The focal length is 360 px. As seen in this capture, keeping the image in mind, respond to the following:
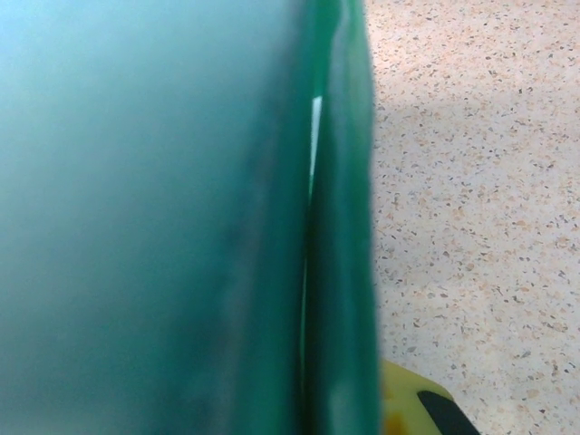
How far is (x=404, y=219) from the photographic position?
0.707 ft

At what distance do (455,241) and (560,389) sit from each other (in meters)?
0.08

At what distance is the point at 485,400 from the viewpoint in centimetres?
16.5

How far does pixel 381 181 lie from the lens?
231mm

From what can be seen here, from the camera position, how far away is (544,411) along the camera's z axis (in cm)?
15.9

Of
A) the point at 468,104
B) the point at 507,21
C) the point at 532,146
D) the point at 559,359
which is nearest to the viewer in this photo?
the point at 559,359

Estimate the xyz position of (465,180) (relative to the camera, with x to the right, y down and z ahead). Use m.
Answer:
(0.108, -0.025, 0.220)

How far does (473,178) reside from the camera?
21.9 cm

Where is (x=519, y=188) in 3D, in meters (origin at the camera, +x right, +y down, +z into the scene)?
(0.137, -0.020, 0.211)

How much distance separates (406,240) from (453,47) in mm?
172

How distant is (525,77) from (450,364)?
0.21m

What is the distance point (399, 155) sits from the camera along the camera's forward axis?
0.781 ft

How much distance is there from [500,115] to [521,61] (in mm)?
56

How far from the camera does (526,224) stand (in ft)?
0.66

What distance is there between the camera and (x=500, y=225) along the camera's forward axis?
0.20 meters

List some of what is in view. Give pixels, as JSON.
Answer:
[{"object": "box", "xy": [154, 227]}]

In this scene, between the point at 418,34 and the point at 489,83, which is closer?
the point at 489,83

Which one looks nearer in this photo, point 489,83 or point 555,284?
point 555,284
